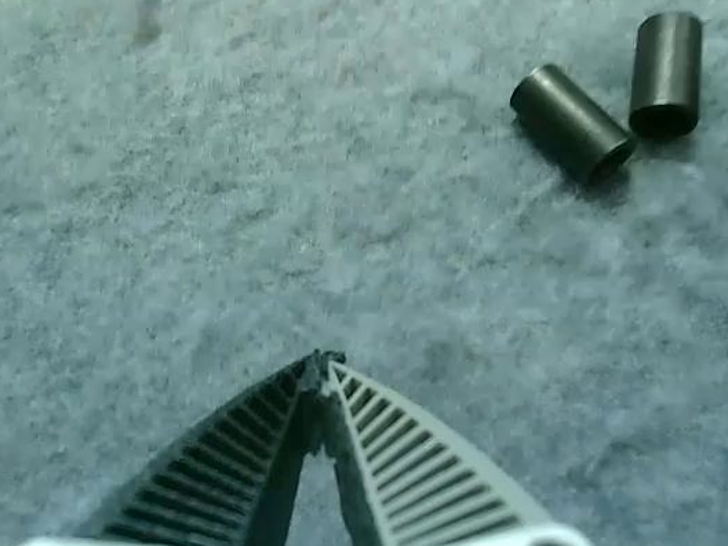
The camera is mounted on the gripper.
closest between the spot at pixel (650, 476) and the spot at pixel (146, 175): the spot at pixel (650, 476)
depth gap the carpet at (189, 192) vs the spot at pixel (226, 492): 4.4 inches
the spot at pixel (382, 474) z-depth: 3.7 inches
